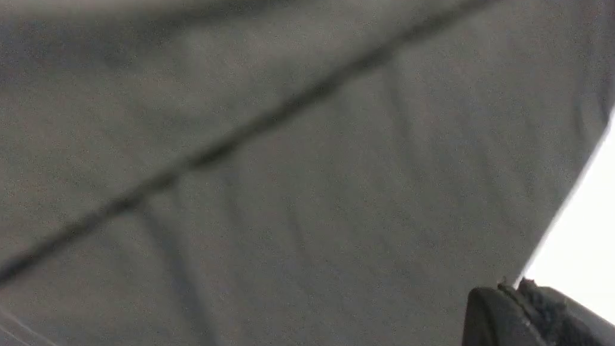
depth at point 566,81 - 25 cm
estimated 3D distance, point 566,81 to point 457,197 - 7 cm
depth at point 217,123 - 25 cm
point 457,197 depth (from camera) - 24 cm
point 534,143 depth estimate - 25 cm
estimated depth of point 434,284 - 24 cm
